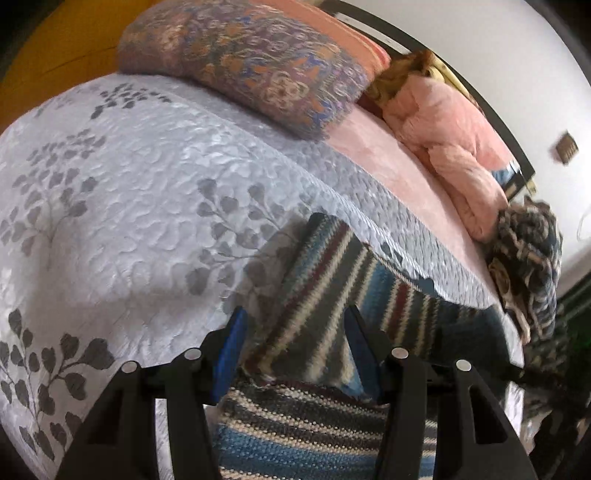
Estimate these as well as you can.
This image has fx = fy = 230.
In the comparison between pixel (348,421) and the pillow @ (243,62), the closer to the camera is pixel (348,421).
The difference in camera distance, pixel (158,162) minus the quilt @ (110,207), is 5.1 cm.
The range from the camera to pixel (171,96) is 29.0 cm.
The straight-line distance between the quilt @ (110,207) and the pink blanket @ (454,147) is 90.5 cm.
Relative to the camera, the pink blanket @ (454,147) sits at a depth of 58.5 cm.
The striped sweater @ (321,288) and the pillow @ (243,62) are 36.0 cm apart.
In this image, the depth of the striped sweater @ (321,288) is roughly 19.9 cm.
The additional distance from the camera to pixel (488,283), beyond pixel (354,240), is 24.0 cm.
